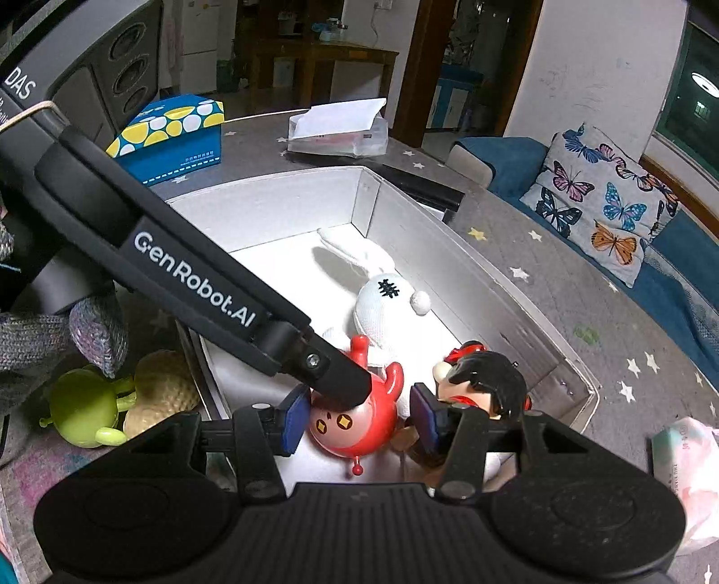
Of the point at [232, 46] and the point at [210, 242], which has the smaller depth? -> point at [210, 242]
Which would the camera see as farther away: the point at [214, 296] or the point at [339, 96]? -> point at [339, 96]
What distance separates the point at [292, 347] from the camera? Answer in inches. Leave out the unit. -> 3.4
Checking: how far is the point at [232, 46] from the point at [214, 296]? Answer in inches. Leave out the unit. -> 188.3
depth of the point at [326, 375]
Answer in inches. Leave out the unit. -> 5.0
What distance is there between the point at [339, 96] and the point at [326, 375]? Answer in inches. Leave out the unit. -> 120.0
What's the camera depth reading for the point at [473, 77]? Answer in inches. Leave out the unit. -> 104.5
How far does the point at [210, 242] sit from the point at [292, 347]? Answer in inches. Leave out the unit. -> 1.4
